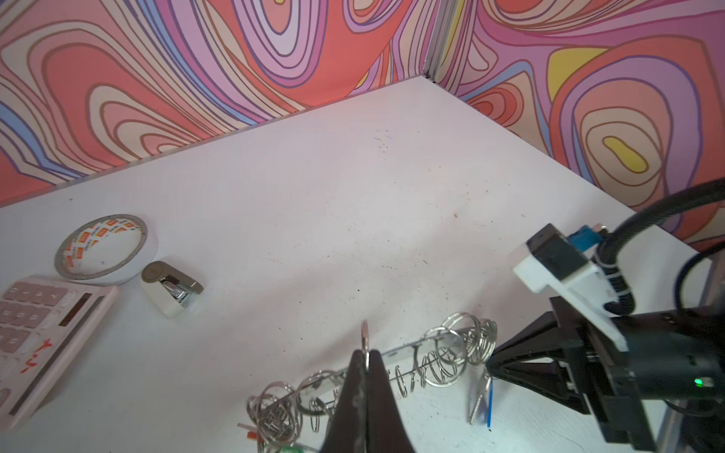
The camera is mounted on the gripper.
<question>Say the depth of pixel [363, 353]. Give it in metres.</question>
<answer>~0.092 metres</answer>
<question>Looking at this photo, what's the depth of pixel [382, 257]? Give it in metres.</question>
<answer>~0.372 metres</answer>
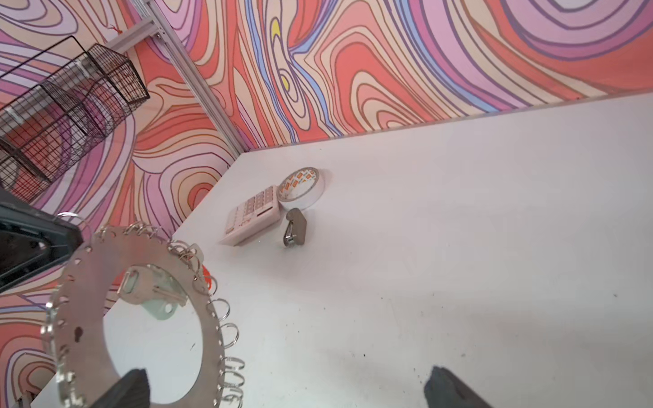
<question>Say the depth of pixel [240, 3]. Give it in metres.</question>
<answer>~0.607 metres</answer>
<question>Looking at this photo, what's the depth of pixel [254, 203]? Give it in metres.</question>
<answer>~0.590 metres</answer>
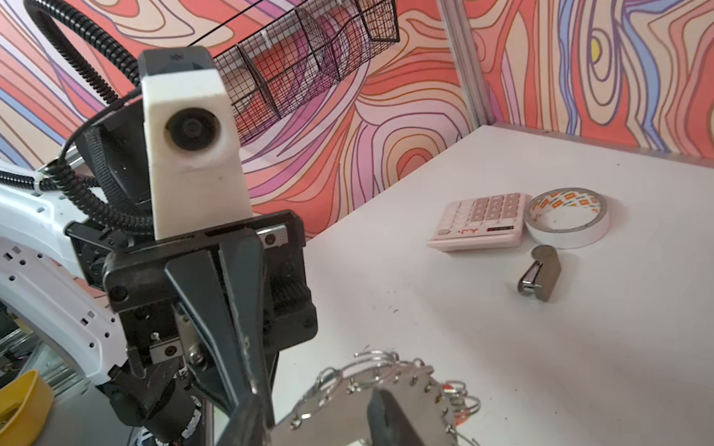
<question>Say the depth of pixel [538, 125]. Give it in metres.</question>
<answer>~0.760 metres</answer>
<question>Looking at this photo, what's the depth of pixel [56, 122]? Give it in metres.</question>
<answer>~0.565 metres</answer>
